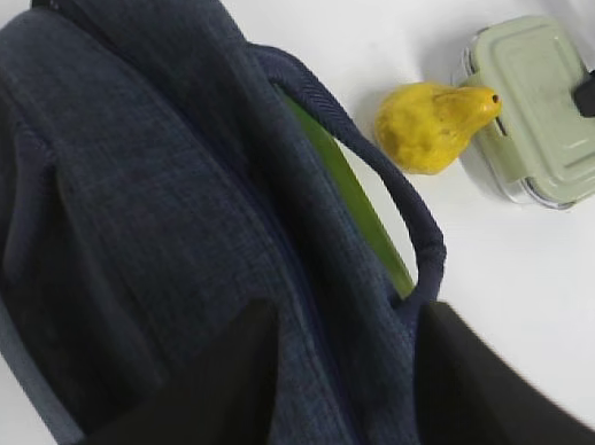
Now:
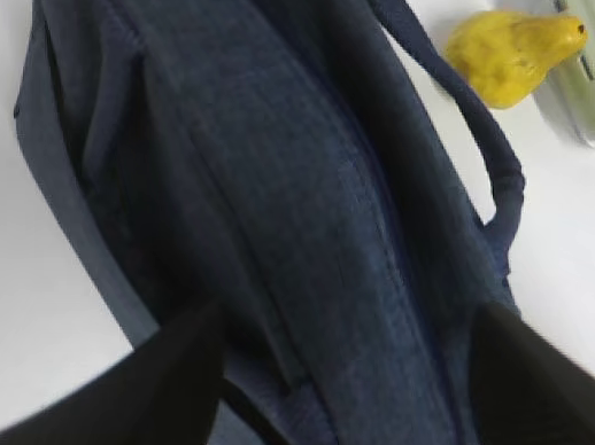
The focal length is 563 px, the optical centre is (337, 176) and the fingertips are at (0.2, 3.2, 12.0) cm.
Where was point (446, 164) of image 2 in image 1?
[359, 247]
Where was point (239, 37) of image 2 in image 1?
[154, 139]
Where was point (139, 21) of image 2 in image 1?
[51, 134]
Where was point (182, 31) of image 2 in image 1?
[95, 140]
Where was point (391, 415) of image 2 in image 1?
out of view
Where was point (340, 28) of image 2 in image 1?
[254, 123]
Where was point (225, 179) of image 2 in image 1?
[137, 284]
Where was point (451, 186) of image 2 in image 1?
[365, 268]
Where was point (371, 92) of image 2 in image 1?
[286, 182]
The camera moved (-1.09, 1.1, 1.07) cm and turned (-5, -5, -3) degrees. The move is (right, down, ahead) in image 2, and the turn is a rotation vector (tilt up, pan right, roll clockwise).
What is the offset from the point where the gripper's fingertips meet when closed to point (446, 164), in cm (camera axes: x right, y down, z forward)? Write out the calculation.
Match in image 1: (359, 247)
Lens distortion: small
With the camera's turn undone = (359, 247) rotated by (5, 5, 3) degrees = (406, 200)
Disparity in x = 406 - 446 = -40 px
Pixels from centre = 406 - 337 = 69 px
Depth = (focal length * move right - pixels from centre * move ahead) / disparity = (563 * (-1.09) - 69 * 1.07) / (-40) = (-613.67 - 73.83) / (-40) = -687.5 / (-40) = 17.2 cm
Right of the camera = (x - centre x) * depth / focal length = (446 - 337) * 17.2 / 563 = 3.3 cm
Down from the camera = (y - centre y) * depth / focal length = (164 - 176) * 17.2 / 563 = -0.4 cm
Offset = (right, down, depth) - fingertips = (3.3, -0.4, 17.2) - (0.2, 3.2, 12.0) = (3.1, -3.6, 5.2) cm
Between the fingers? no
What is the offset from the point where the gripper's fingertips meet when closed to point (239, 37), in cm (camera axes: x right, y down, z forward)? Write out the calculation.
Match in image 1: (154, 139)
Lens distortion: small
With the camera's turn undone = (154, 139) rotated by (5, 5, 3) degrees = (209, 83)
Disparity in y = 83 - 37 = 46 px
Pixels from centre = 83 - 176 = -93 px
Depth = (focal length * move down - pixels from centre * move ahead) / disparity = (563 * 1.1 - (-93) * 1.07) / 46 = (619.3 - (-99.51)) / 46 = 718.81 / 46 = 15.6 cm
Right of the camera = (x - centre x) * depth / focal length = (239 - 337) * 15.6 / 563 = -2.7 cm
Down from the camera = (y - centre y) * depth / focal length = (37 - 176) * 15.6 / 563 = -3.9 cm
Offset = (right, down, depth) - fingertips = (-2.7, -3.9, 15.6) - (0.2, 3.2, 12.0) = (-2.9, -7.1, 3.6) cm
Between the fingers? no
